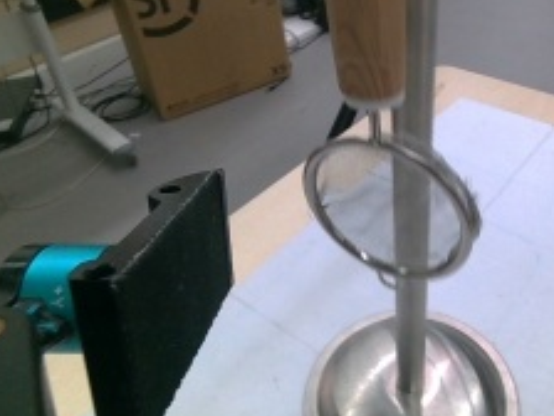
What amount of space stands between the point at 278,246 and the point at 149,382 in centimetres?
44.7

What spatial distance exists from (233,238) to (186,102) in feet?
5.003

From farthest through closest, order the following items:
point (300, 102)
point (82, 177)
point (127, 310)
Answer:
point (300, 102), point (82, 177), point (127, 310)

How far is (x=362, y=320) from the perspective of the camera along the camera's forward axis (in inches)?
16.87

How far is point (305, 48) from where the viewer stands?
7.672 feet

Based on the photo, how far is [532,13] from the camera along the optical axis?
2347 millimetres

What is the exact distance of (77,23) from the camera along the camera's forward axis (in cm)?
251.6

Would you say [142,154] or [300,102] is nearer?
[142,154]

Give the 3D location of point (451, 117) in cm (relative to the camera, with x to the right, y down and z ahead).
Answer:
(21.6, -11.2, 63.5)

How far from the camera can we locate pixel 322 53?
2.267 metres

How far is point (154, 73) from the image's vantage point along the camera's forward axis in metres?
1.866

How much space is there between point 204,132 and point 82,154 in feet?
1.277

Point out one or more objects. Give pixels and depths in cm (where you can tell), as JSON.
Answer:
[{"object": "pole", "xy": [419, 65], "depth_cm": 20.1}, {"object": "wire ring", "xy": [389, 209]}]

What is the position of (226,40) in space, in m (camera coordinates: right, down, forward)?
(-0.172, -0.591, 1.916)

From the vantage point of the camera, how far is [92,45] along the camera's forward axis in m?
2.581

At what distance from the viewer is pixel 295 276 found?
18.85 inches

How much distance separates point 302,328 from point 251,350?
4.3cm

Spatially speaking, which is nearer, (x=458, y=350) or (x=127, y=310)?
(x=127, y=310)
